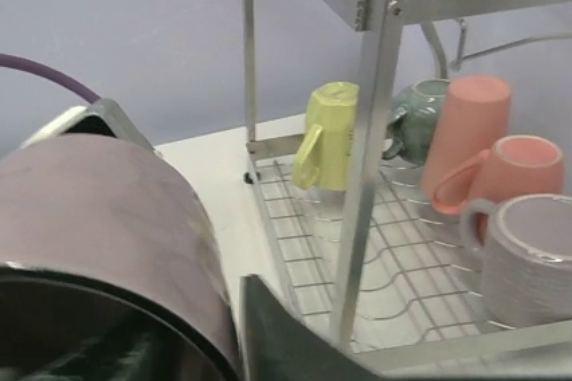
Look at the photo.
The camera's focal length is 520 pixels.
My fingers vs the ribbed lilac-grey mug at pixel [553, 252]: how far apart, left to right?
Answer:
Right 26 cm.
